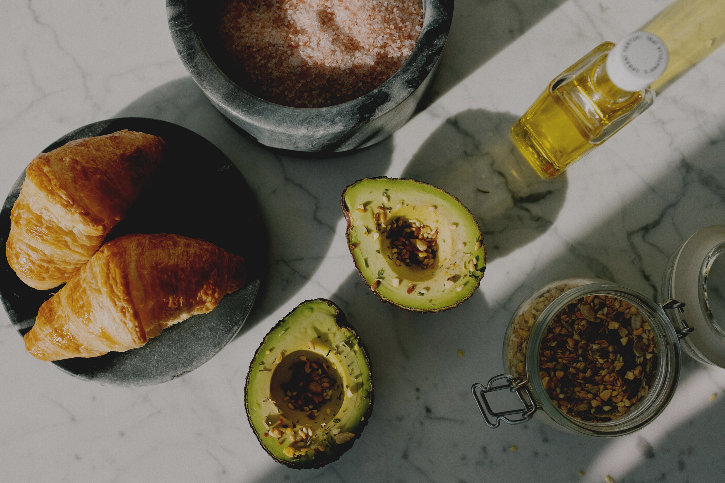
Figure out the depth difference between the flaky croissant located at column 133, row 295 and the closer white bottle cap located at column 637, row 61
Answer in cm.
4.3 centimeters

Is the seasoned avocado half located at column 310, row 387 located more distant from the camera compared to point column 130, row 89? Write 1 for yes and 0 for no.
0

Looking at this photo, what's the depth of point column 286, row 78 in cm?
34.1 centimeters

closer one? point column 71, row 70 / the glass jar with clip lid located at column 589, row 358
the glass jar with clip lid located at column 589, row 358

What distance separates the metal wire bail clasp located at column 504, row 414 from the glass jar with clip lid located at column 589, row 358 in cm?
6.6 centimeters

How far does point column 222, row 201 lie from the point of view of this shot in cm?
36.1 centimeters

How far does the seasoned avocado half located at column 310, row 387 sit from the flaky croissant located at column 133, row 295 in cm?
11.6 centimeters

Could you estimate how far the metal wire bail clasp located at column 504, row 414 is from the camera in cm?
31.9 centimeters

